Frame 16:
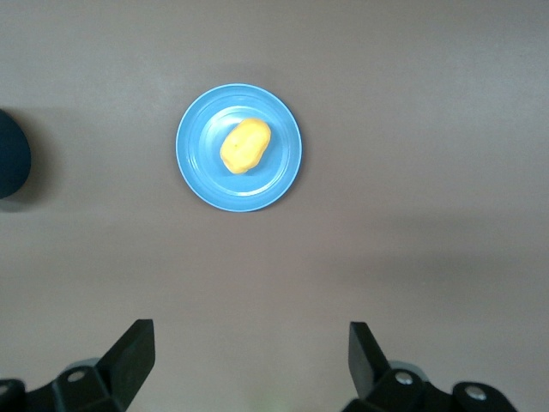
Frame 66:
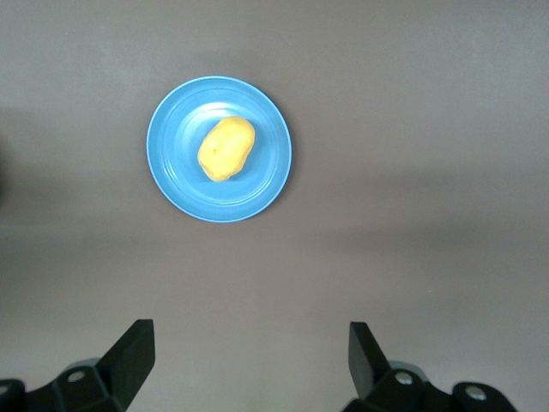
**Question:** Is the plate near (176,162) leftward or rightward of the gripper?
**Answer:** Left

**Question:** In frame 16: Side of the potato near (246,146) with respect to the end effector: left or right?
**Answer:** Left

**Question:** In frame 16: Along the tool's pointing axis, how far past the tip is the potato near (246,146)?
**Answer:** Around 13.5 inches

